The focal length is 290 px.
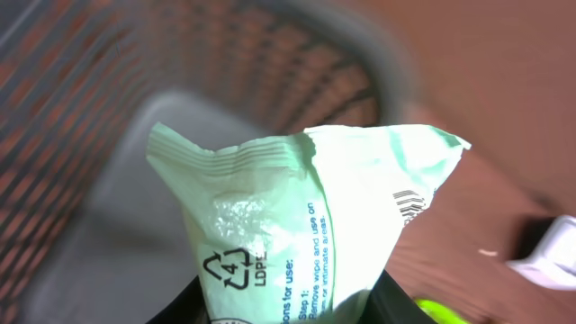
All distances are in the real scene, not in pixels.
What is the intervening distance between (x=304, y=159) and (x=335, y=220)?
0.056 feet

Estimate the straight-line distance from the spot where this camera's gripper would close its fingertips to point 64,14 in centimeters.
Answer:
30.9

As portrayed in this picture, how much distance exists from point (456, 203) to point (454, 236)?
2.45 inches

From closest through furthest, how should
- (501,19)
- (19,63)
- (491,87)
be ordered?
(19,63)
(501,19)
(491,87)

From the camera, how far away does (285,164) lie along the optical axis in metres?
0.072

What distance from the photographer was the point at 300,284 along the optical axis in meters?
0.061

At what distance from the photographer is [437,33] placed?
1.544ft

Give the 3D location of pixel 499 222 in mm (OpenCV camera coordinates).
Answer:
(423, 120, 580)

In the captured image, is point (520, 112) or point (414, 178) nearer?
point (414, 178)

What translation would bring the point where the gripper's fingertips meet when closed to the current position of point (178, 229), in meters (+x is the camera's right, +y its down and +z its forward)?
(-0.152, 0.059, 0.309)

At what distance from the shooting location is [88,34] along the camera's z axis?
294 mm

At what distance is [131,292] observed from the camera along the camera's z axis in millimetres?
373

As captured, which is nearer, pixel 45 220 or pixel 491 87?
pixel 45 220

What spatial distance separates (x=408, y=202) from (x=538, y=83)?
519 mm

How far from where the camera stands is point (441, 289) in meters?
0.518

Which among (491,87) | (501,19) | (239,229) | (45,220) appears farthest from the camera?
(491,87)

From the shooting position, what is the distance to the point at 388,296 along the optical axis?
6.2cm

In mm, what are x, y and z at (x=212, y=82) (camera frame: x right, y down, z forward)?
(-105, -111, 403)

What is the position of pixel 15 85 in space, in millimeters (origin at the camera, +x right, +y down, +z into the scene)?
(-246, -70, 261)

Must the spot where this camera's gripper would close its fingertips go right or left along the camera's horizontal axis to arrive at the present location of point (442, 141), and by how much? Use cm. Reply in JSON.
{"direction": "right", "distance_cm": 4.1}

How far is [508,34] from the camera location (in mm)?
409

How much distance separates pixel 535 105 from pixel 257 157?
1.863 feet

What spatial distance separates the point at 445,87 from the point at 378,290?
22.61 inches

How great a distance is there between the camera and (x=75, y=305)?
358 millimetres

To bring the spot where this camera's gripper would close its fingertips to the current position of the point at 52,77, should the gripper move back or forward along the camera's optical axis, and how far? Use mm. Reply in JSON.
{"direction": "forward", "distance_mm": 194}

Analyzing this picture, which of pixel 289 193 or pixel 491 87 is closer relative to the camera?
pixel 289 193

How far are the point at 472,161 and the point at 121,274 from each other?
25.52 inches
